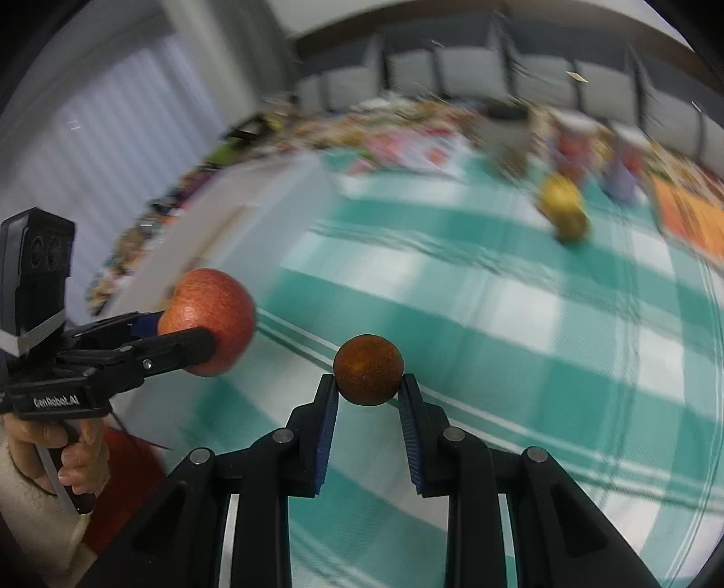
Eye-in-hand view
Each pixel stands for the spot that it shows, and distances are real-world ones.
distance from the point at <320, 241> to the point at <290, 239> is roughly 0.044m
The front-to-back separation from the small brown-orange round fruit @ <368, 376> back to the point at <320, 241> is 0.296m.
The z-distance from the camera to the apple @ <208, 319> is 0.128m.
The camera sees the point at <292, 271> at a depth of 0.382m.
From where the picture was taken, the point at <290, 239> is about 0.389m away.
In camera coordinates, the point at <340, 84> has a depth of 1.057m.
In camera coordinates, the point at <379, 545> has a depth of 0.164m.
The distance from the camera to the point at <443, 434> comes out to 0.077m.
